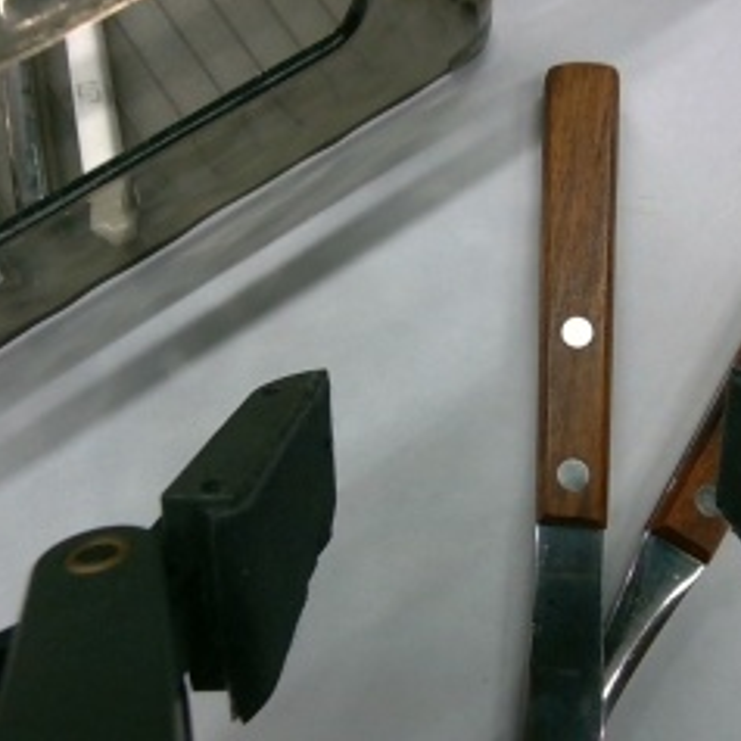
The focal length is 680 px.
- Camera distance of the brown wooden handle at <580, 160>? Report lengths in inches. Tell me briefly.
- The range from the camera to the brown wooden handle at <580, 160> is 5.6 in.
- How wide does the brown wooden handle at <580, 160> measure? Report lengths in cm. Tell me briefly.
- The breadth of the brown wooden handle at <580, 160> is about 1.4 cm.
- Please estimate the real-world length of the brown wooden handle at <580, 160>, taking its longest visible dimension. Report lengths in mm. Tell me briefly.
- The maximum extent of the brown wooden handle at <580, 160> is roughly 95 mm.
